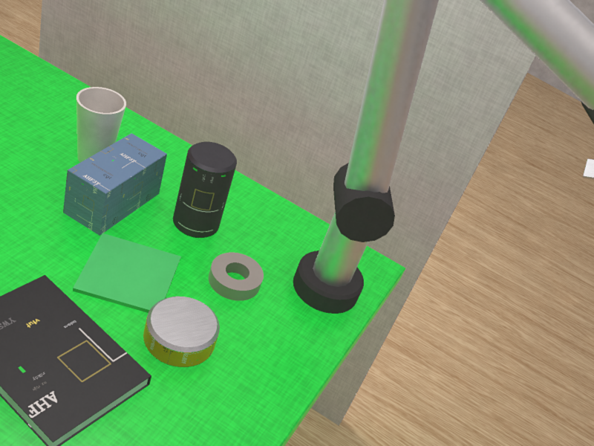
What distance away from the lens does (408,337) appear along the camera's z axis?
190.4cm

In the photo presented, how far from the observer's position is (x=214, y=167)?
3.089ft

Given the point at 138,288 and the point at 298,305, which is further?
the point at 298,305

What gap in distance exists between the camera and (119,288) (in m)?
0.90

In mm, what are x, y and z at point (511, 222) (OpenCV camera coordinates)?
(716, -1, 2454)

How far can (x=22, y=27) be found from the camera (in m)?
2.54

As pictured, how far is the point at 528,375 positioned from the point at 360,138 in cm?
130.5

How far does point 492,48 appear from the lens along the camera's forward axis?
1.09 meters

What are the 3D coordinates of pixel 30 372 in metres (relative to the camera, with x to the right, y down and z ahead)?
(-0.277, 0.155, 0.763)

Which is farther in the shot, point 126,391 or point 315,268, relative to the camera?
point 315,268

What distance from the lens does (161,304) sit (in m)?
0.86

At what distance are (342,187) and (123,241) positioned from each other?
299 mm

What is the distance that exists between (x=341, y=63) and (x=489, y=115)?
258 mm

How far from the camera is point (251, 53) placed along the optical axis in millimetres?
1287

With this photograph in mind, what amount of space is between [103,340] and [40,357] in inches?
2.74

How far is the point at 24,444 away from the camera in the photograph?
28.34 inches

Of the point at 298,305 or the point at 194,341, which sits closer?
the point at 194,341
